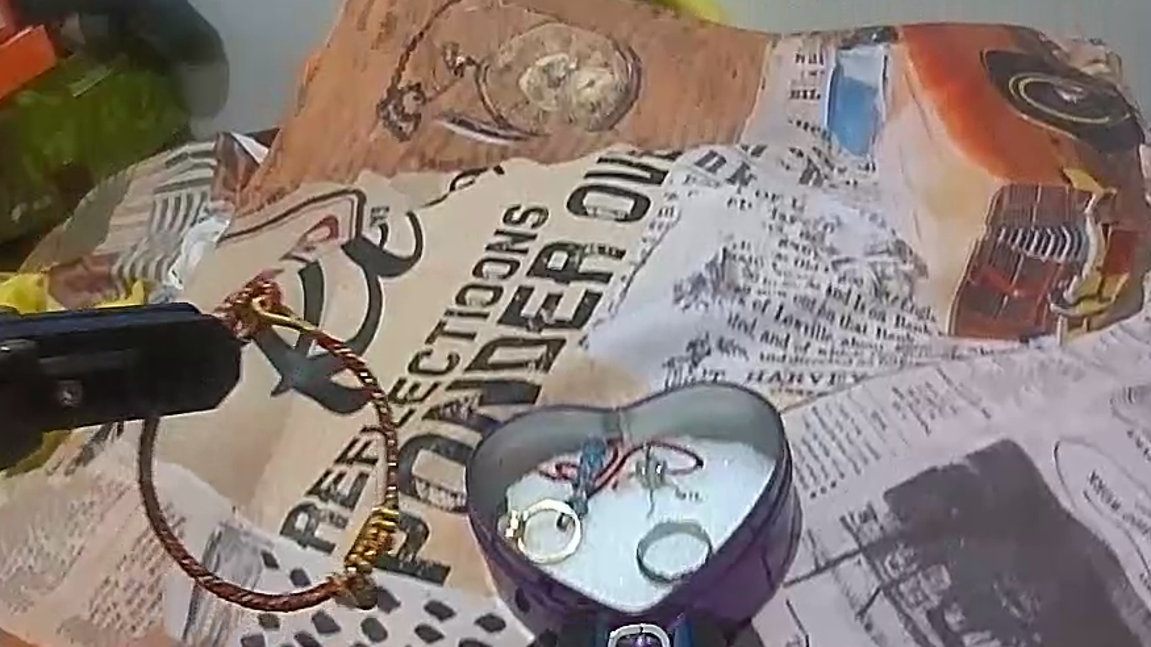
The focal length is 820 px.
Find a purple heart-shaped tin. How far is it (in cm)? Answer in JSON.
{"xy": [742, 572], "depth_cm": 22.4}
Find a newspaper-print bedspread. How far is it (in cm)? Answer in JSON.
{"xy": [1063, 596], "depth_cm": 21.4}
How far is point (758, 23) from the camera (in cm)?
130.4
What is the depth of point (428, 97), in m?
0.60
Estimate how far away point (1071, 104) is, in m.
0.57
